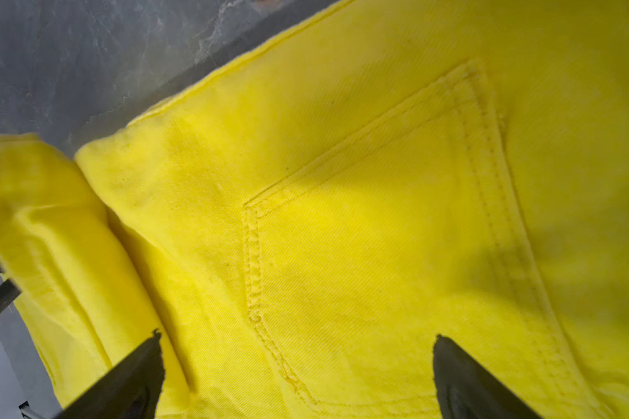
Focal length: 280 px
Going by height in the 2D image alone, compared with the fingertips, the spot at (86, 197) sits higher.
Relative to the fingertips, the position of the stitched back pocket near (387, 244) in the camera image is higher.
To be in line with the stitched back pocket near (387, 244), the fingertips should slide 4.1 cm right.
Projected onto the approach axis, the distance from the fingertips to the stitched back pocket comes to 3.7 cm.
